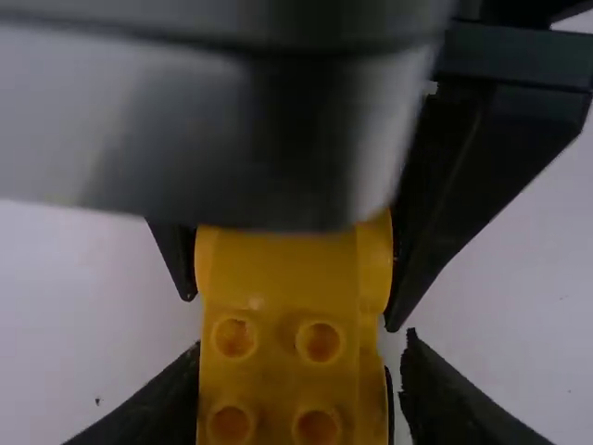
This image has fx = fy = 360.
**Question:** How far does the camera sit from the curved orange-yellow plastic block at (293, 375)?
**Answer:** 2.9 inches

**Question:** Relative to my fingertips, how far to the side is the curved orange-yellow plastic block at (293, 375)?
**Answer:** left 0.1 inches

